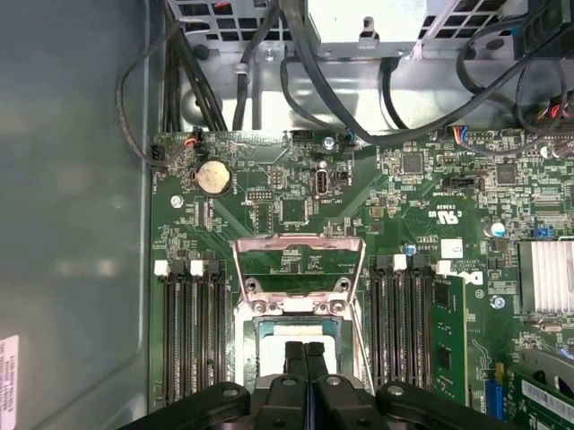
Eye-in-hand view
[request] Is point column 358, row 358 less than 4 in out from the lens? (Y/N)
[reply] N
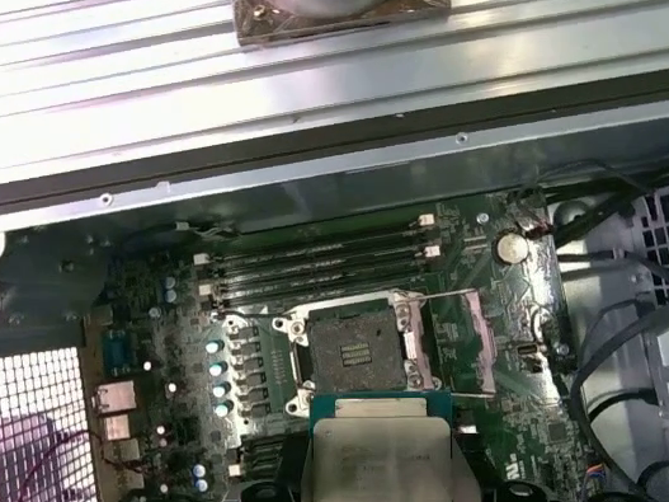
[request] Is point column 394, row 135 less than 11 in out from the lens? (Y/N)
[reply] Y
